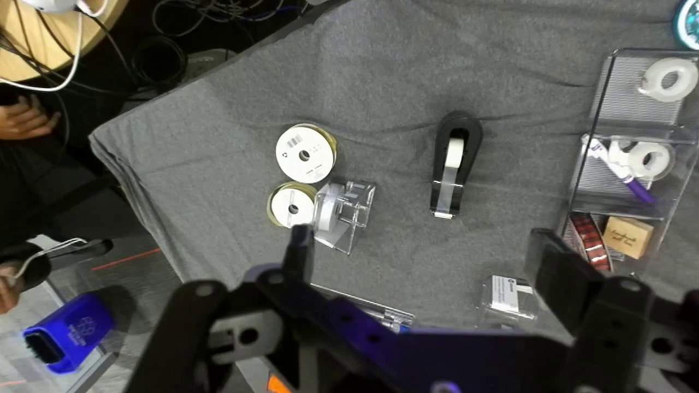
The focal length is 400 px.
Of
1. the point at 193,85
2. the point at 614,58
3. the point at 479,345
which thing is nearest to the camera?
the point at 479,345

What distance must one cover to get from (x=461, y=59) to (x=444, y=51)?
0.092 ft

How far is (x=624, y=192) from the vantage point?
606 mm

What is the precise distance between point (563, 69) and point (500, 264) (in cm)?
33.5

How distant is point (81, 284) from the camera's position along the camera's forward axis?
2193 mm

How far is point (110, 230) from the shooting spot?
1106mm

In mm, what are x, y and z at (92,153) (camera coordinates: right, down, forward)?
(-608, -106, 946)

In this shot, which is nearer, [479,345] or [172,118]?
[479,345]

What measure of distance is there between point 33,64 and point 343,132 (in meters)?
0.605

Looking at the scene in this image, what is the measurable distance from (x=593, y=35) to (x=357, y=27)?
0.325 meters

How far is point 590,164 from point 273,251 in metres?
0.580

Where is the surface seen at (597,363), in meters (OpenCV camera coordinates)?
(0.047, 0.031, 0.076)

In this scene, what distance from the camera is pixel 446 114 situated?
61.8 centimetres

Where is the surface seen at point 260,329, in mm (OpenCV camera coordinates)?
(-26, 37, 114)

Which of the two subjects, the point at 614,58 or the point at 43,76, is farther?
the point at 43,76

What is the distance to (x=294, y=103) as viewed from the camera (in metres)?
0.671

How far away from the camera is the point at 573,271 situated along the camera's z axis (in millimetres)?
129

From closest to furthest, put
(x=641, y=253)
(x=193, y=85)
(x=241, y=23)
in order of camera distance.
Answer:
1. (x=641, y=253)
2. (x=193, y=85)
3. (x=241, y=23)

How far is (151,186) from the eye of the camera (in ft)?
2.670

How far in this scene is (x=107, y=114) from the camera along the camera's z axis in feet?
2.849

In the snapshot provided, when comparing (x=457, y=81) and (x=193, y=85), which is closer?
(x=457, y=81)

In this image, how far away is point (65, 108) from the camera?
89.4 centimetres

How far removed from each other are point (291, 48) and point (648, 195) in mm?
579
